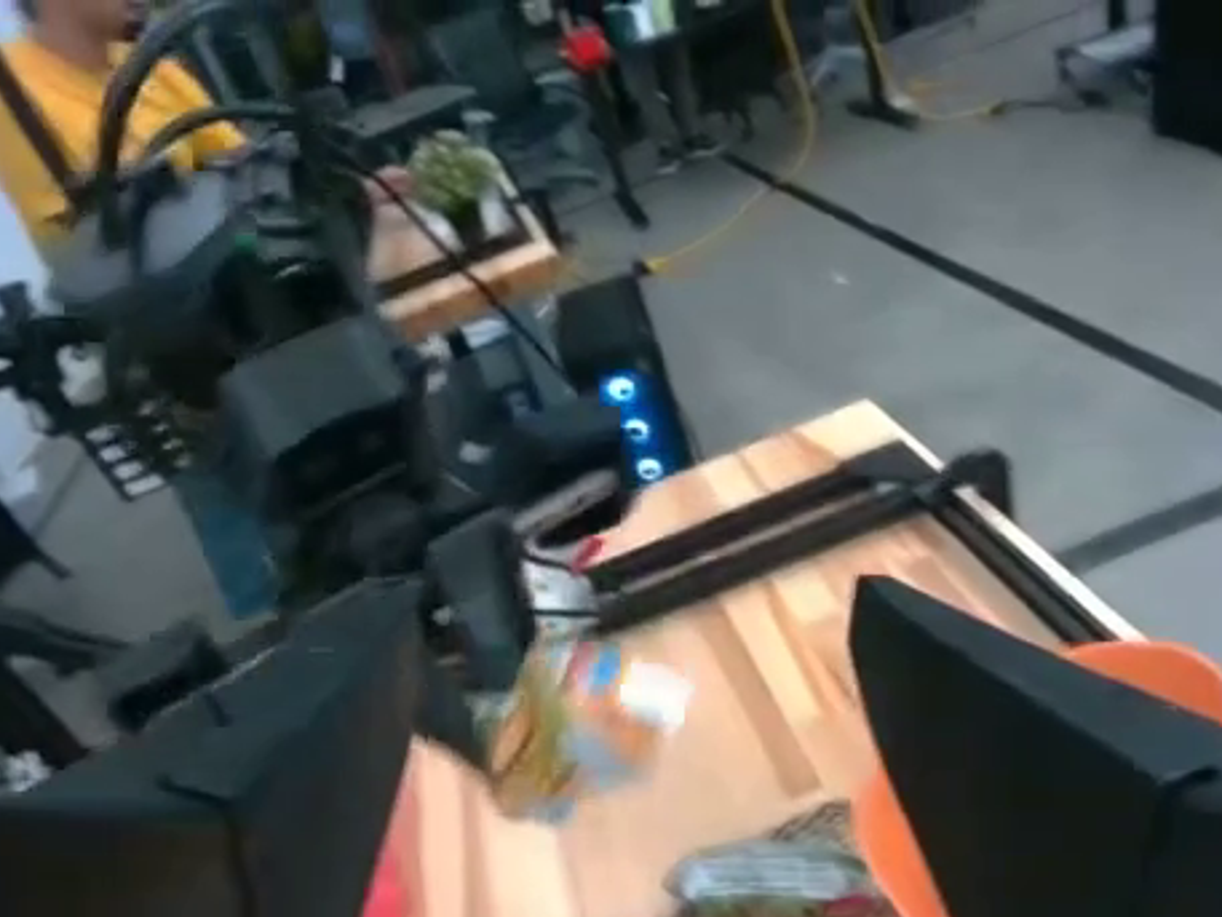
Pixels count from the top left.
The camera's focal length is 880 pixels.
**Question:** Could you tell me the width of the plant?
**Answer:** About 176 mm, judging by the image.

**Question:** Distance from camera: which is greater, the plant or the orange bin at (x=1169, y=669)?
**Answer:** the plant

